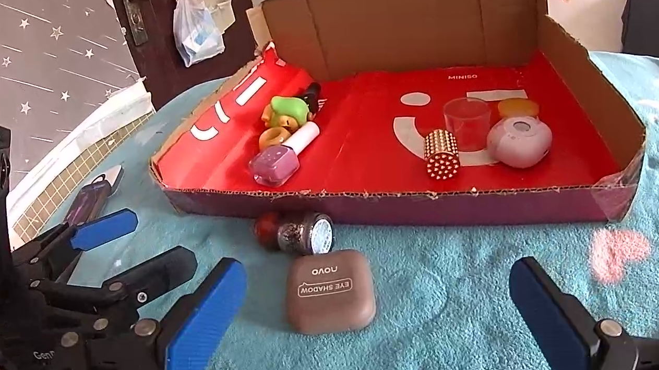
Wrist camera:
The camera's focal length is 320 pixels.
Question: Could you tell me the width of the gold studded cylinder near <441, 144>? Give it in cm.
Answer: 2.3 cm

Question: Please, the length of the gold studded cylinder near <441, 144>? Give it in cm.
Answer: 3.7 cm

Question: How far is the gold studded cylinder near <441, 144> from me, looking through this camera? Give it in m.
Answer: 0.223 m

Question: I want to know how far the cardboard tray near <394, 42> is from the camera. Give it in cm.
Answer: 37.8 cm

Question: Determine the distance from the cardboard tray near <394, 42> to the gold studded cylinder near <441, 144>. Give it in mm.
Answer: 209 mm

